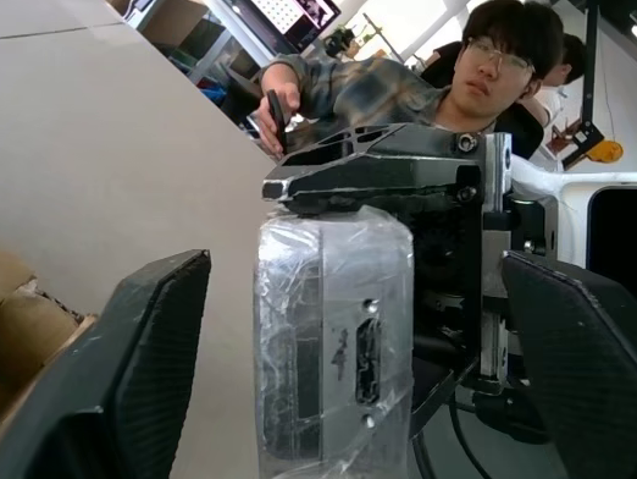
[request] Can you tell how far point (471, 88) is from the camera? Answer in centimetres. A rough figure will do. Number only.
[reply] 93
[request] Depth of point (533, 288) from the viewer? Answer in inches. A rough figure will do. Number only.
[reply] 3
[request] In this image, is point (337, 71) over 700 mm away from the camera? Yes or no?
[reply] yes
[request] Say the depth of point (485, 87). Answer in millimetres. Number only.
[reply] 923
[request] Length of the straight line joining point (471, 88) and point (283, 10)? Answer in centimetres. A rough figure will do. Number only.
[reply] 71
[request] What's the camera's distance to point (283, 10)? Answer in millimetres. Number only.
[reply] 1386
